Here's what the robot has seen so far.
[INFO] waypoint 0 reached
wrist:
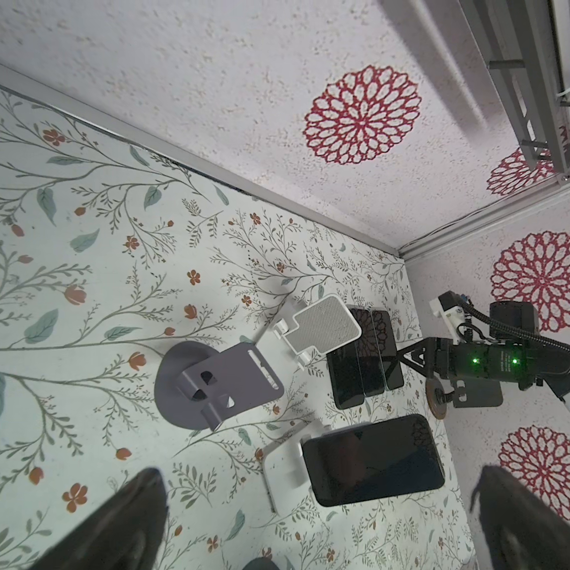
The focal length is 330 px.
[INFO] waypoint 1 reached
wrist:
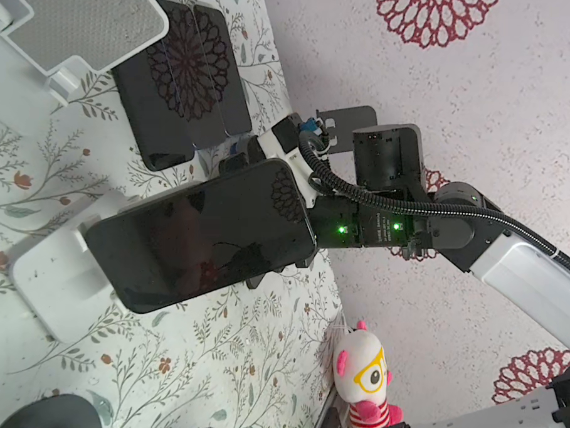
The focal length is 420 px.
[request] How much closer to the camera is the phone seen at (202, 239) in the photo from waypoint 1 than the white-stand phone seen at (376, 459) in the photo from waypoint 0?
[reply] 6.9 centimetres
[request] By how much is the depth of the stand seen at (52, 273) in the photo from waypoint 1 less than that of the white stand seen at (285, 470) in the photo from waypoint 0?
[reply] 10.4 centimetres
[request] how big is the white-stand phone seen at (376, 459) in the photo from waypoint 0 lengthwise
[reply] 14.6 centimetres
